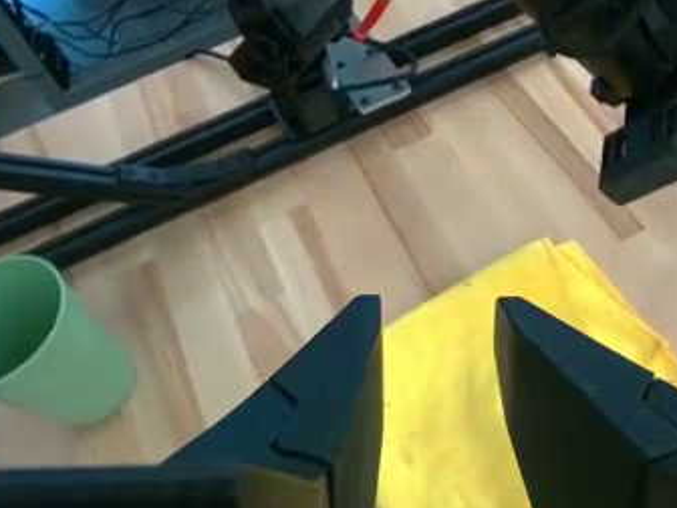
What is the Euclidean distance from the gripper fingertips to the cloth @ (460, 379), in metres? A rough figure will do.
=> around 0.35 metres
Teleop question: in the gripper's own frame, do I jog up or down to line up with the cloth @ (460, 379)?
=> down
